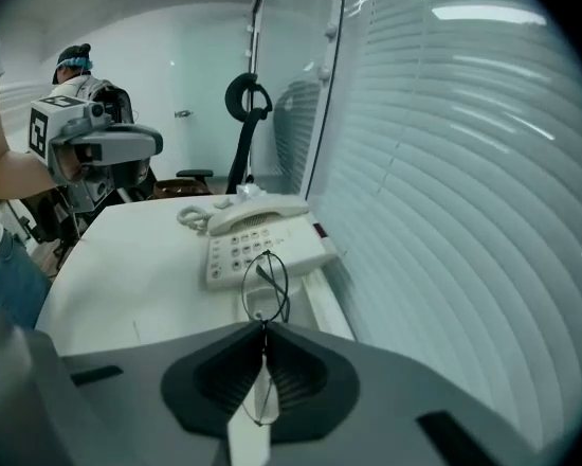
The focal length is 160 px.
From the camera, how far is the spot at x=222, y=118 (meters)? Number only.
1.240

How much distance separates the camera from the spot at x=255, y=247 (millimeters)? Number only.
258

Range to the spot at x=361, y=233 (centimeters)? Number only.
26.7

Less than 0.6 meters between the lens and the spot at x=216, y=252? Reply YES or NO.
YES.

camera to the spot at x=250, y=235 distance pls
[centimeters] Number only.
28.1

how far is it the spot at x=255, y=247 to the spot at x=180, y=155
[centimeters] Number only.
167.8

